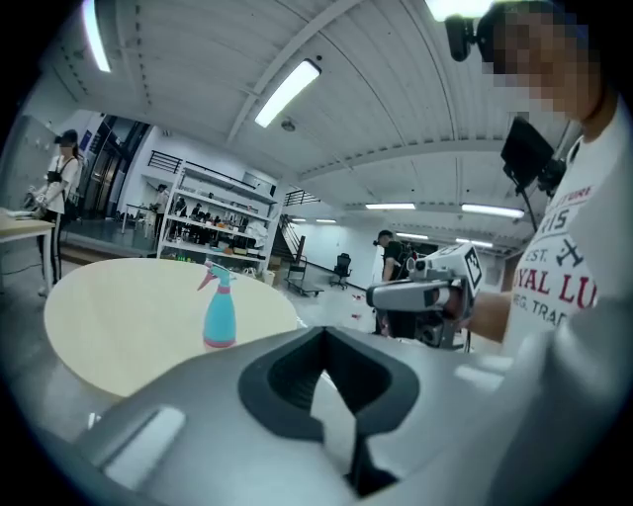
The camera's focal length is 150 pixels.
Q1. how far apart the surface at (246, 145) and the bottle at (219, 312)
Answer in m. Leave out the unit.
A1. 3.68

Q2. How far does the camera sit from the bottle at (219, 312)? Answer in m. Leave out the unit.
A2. 0.30

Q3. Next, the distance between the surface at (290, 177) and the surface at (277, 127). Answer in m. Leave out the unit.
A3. 1.50

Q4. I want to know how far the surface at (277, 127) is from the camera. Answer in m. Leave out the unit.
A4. 2.04

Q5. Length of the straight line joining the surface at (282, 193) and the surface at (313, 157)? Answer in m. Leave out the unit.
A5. 1.15

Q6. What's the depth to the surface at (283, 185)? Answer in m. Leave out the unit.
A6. 3.47

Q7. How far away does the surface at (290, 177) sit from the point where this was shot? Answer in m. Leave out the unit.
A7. 3.53

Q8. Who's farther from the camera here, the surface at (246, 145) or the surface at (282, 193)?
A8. surface at (282, 193)

